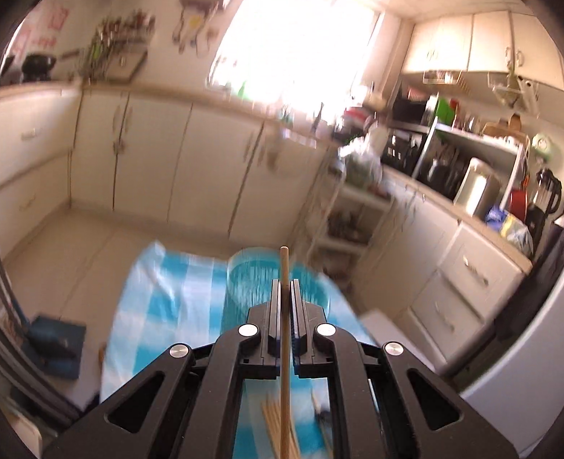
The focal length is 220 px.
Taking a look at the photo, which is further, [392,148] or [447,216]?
[392,148]

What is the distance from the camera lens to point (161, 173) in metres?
1.01

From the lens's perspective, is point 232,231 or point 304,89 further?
point 304,89

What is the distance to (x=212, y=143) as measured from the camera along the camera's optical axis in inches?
39.35

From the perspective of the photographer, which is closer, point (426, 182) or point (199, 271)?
point (199, 271)

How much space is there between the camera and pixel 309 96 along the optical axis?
148.3 centimetres

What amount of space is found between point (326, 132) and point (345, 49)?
2.628 feet

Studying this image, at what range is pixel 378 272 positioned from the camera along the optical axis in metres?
1.10

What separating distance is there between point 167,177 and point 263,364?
3.852ft

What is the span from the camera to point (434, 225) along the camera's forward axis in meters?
0.81

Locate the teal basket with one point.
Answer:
(247, 284)

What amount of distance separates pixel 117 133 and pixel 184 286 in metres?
1.01

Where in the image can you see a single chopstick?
(284,320)

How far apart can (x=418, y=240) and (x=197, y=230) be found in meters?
1.17

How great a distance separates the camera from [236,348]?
6.6 centimetres

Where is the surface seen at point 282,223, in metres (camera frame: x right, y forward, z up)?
(0.000, 1.284, 0.032)

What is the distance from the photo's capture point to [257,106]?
144.5cm

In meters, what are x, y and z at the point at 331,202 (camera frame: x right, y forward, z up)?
(0.233, 1.033, 0.128)

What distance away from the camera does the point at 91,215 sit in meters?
0.98
